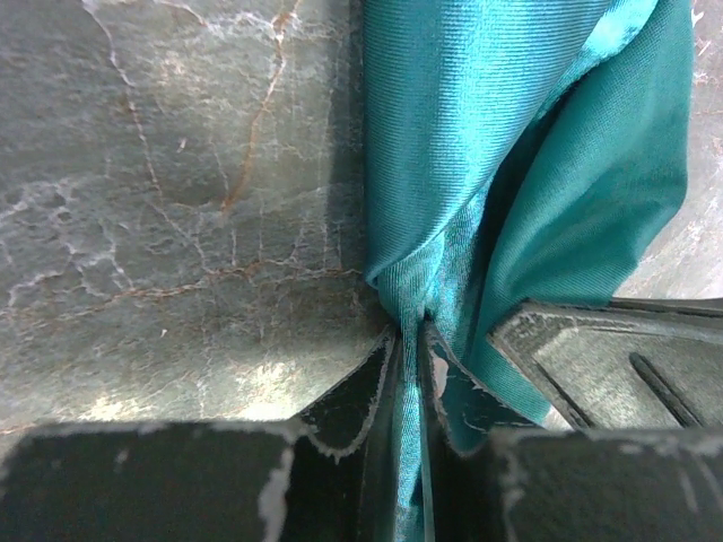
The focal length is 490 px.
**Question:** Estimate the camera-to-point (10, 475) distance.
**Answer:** Around 3.5 cm.

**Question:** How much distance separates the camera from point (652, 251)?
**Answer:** Around 25.9 cm.

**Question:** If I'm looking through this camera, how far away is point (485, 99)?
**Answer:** Around 9.0 cm.

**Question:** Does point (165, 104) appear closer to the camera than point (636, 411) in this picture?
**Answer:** Yes.

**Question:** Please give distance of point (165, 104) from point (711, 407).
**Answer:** Around 14.4 cm.

